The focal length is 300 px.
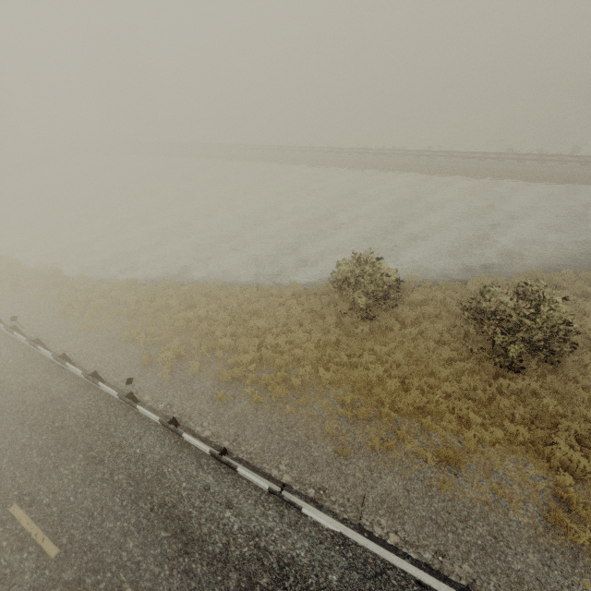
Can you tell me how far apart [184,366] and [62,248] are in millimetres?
18384

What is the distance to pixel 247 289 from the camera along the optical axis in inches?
608

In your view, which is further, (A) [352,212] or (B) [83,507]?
(A) [352,212]

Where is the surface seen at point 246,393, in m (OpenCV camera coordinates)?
(-1.77, 3.52, 10.59)

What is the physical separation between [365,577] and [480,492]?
143 inches

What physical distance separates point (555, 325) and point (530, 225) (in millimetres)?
13612

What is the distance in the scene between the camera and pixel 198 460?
876cm

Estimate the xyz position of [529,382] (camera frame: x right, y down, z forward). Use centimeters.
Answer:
(743, 277, 938)

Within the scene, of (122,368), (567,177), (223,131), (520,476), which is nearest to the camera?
(520,476)

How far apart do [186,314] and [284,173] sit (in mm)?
24243

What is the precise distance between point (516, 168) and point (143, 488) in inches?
1257

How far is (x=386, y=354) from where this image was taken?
1162 centimetres

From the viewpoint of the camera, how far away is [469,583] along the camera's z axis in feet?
21.0

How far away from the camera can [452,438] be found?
882 centimetres

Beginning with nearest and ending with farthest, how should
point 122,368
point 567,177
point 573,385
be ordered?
point 573,385 → point 122,368 → point 567,177

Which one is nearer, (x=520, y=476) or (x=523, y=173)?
(x=520, y=476)

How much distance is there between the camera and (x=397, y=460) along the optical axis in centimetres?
843

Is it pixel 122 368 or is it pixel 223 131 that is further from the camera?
pixel 223 131
